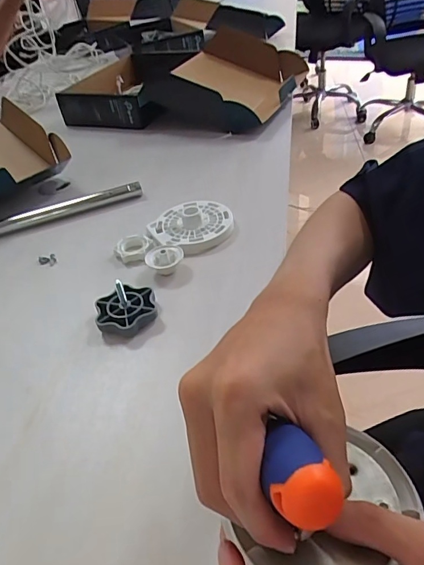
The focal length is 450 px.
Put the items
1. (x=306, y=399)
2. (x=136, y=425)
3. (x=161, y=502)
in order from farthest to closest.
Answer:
(x=136, y=425) → (x=161, y=502) → (x=306, y=399)

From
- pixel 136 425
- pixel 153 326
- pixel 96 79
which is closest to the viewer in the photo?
pixel 136 425

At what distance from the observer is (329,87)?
242.0cm

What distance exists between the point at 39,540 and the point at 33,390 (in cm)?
16.2

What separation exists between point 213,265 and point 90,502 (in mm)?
329

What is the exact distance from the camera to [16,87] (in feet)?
3.961

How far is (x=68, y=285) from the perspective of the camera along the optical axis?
0.620m

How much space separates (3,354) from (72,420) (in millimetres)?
144

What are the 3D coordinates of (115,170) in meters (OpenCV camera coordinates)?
(-0.188, -0.219, 0.880)

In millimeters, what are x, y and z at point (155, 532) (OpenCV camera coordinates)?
(-46, 203, 366)

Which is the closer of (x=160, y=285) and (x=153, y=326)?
(x=153, y=326)

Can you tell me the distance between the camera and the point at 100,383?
486 millimetres

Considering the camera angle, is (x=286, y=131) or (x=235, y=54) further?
(x=235, y=54)

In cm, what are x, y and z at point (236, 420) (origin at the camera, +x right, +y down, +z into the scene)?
(1.1, 6.3, 20.8)

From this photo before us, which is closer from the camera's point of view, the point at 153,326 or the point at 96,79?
the point at 153,326

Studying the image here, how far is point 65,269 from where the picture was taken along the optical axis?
0.643m

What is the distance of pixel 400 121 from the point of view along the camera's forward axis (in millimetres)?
2228

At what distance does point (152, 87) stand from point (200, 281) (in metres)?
0.518

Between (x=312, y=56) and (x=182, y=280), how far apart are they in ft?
6.786

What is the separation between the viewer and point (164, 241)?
24.90 inches

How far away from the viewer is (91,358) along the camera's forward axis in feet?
1.676

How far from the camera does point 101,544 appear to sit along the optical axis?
36.0 centimetres

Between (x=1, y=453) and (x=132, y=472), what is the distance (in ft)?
0.430
